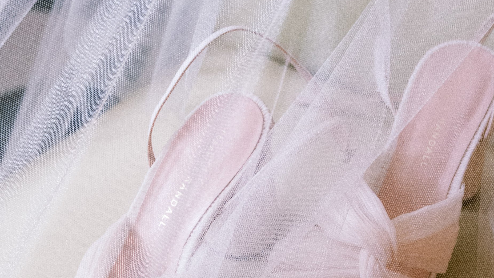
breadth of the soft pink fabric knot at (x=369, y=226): 3 cm
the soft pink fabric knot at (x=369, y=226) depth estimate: 59 cm
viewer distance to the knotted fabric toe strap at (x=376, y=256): 59 cm
